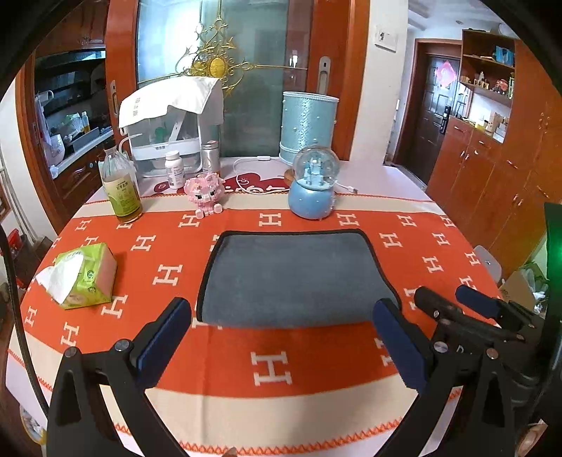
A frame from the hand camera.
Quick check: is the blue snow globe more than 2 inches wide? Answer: Yes
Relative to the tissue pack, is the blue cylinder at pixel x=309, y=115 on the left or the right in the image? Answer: Right
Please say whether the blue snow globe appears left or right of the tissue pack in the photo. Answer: Right
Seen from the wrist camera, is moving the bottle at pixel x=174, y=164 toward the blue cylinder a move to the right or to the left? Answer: Right
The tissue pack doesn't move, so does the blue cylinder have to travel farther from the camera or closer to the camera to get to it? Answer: Closer
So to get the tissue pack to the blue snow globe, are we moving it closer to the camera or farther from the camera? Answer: Farther
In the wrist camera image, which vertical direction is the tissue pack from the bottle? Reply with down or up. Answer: Down
